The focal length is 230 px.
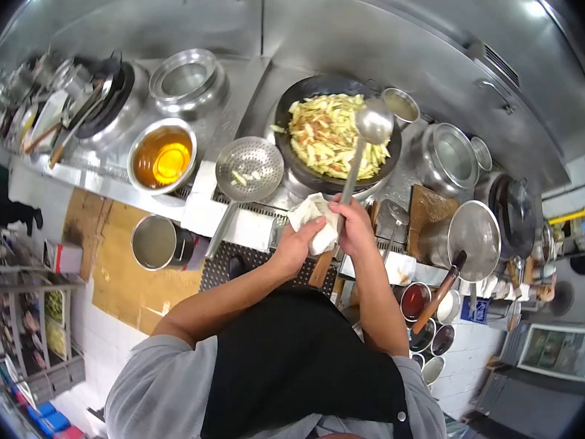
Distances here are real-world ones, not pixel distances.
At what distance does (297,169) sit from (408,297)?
2.143 ft

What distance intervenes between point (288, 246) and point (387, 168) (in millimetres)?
491

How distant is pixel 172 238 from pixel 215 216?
0.467 metres

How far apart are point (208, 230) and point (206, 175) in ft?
0.643

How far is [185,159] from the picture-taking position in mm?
796

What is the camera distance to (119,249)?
136.4cm

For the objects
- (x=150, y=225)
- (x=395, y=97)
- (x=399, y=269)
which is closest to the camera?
(x=399, y=269)

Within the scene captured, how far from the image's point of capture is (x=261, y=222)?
2.432ft

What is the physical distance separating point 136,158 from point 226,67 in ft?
1.957

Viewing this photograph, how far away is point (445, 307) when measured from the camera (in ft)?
2.472

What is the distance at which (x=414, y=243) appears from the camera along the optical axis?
867 millimetres

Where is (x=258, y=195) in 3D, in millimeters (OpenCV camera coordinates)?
(-122, -84, 792)

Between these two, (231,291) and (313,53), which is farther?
(313,53)

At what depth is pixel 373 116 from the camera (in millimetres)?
550

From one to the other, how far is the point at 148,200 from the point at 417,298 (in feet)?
3.635

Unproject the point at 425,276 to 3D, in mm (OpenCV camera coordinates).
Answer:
(556, 237, 802)

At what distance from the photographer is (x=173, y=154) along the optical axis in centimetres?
77.2

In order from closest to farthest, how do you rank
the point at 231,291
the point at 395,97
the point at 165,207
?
the point at 231,291
the point at 165,207
the point at 395,97

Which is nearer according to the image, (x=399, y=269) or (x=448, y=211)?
(x=399, y=269)

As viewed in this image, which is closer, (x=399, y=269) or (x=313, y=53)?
(x=399, y=269)

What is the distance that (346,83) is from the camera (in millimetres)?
785

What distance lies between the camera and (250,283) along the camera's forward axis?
0.401 metres

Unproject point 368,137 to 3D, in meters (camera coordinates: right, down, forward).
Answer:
(0.205, -0.219, 0.552)
